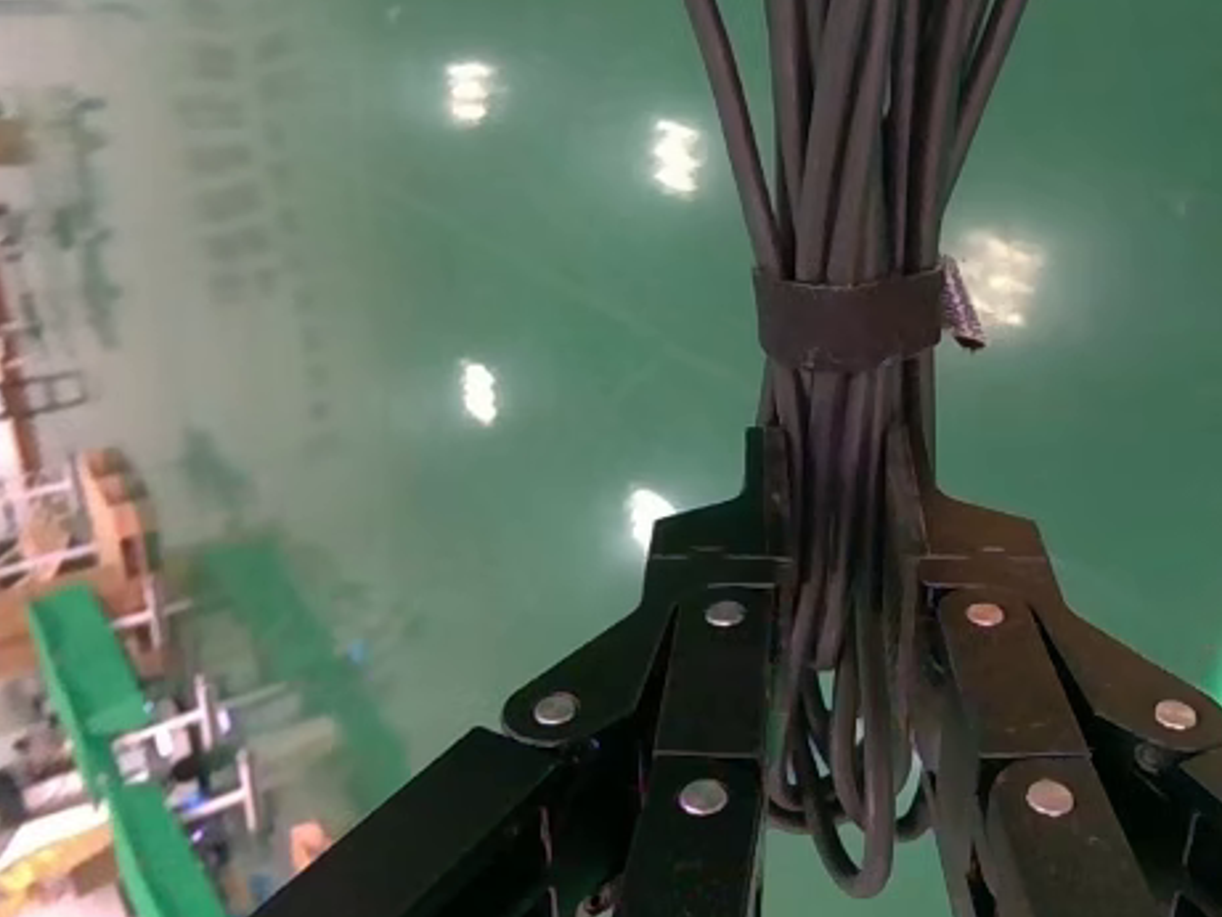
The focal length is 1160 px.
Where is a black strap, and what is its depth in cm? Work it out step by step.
Position in the image: (831, 327)
Opposite edges: (759, 322), (942, 319)
Size in the image = sqrt((942 - 759)^2 + (322 - 319)^2) = 183 px
True size ≈ 2.3 cm
Depth = focal length * true size / size in the image = 1160 * 2.3 / 183 = 14.6 cm
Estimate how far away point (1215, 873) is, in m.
0.10
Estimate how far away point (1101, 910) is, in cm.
8.3
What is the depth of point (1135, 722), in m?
0.11
